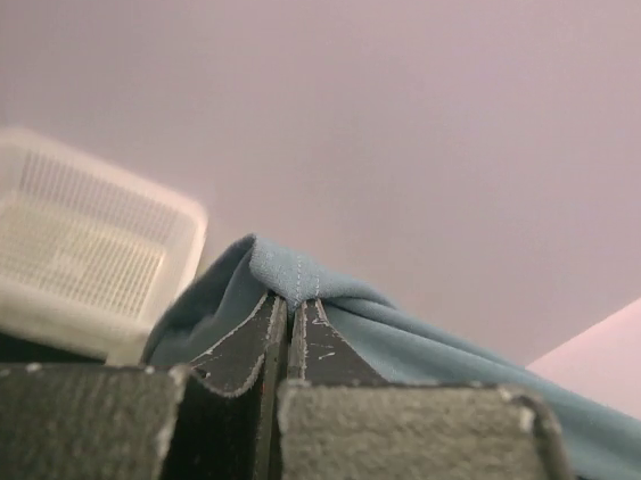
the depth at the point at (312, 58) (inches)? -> Approximately 23.3 inches.
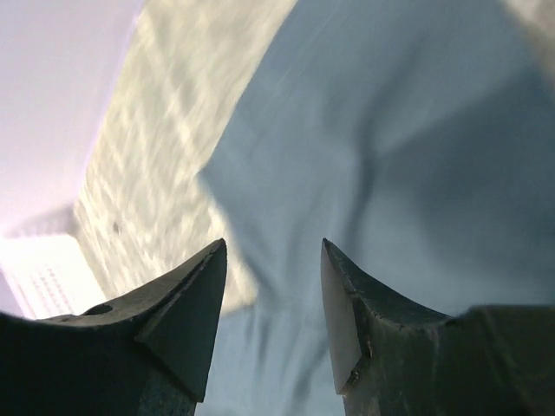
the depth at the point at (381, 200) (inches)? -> Approximately 6.4 inches.
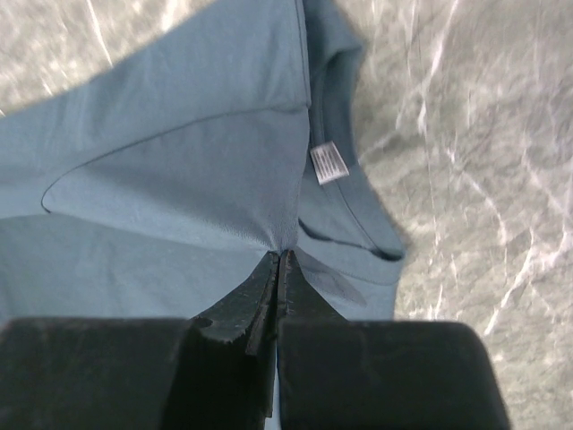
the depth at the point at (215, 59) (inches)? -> Approximately 10.3 inches.
